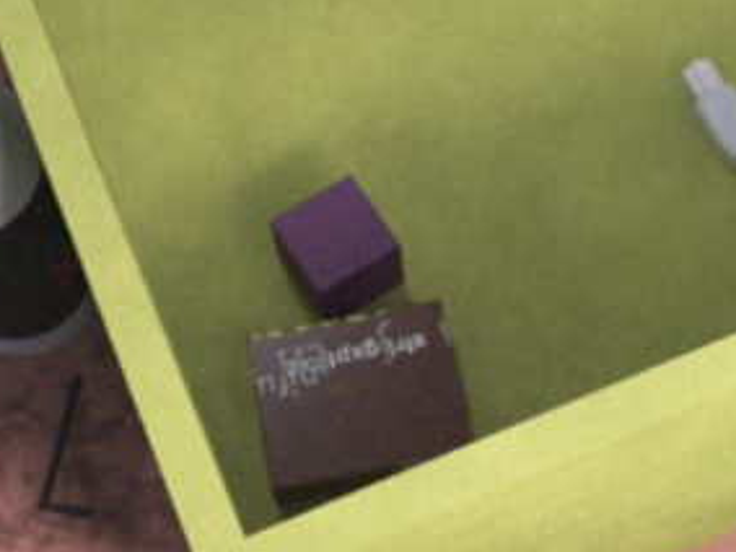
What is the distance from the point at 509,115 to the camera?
72.8cm

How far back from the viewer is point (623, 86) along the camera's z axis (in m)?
0.730

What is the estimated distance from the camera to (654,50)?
73.6cm

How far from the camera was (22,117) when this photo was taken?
1.975 ft

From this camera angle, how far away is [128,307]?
52.1 centimetres

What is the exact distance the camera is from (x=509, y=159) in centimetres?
72.0

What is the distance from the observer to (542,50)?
739mm

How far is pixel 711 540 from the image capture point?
0.658 m
